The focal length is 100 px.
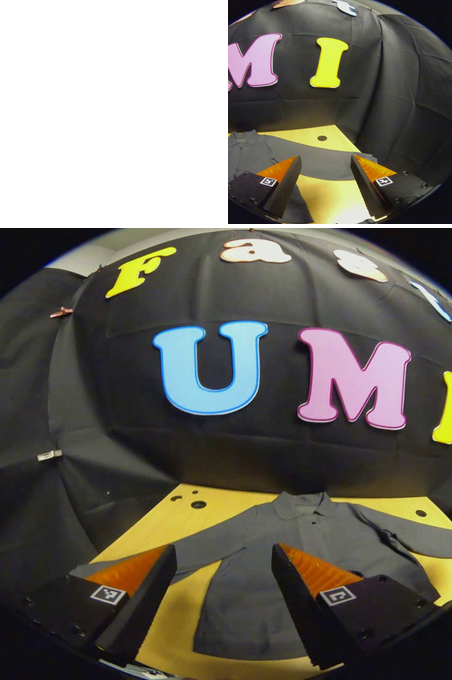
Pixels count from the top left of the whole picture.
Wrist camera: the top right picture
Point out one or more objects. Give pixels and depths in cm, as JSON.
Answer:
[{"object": "long sleeve", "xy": [323, 165], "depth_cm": 33.6}]

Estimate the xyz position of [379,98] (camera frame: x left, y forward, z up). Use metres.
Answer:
(-0.285, 0.679, 0.110)

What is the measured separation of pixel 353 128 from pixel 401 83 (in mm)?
549

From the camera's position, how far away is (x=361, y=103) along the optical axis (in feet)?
2.432

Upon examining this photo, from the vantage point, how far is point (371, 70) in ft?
2.145

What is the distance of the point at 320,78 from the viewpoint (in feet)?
1.635

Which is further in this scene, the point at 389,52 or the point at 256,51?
the point at 389,52

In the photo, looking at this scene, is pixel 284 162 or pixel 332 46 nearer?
pixel 284 162

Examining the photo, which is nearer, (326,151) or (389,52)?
(326,151)

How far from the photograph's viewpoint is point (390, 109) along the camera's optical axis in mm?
629

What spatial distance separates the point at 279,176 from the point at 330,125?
0.641 m

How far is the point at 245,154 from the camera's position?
25.6cm

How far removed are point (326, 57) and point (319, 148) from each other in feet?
1.729

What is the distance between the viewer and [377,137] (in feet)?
2.218

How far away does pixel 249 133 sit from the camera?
401 mm

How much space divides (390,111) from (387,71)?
1.063 ft

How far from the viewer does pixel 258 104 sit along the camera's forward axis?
38.1 cm

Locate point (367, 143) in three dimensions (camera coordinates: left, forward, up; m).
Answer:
(-0.224, 0.724, -0.271)
